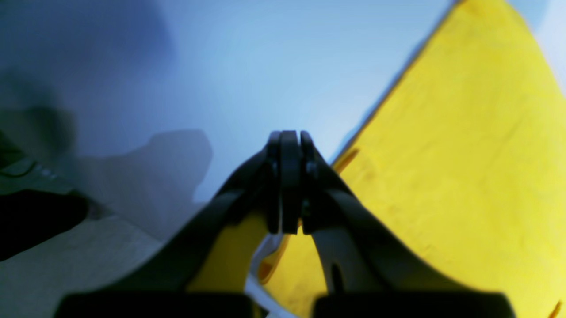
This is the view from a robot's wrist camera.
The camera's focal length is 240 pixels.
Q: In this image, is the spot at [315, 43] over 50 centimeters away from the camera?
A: No.
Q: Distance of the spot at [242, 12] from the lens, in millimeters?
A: 198 millimeters.
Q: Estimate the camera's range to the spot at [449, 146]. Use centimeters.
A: 24.1 centimeters.
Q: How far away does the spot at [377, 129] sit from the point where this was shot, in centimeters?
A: 22.3 centimeters.
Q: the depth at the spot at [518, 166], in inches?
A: 10.3 inches.
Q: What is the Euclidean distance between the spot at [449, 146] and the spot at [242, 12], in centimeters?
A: 23.2 centimeters.
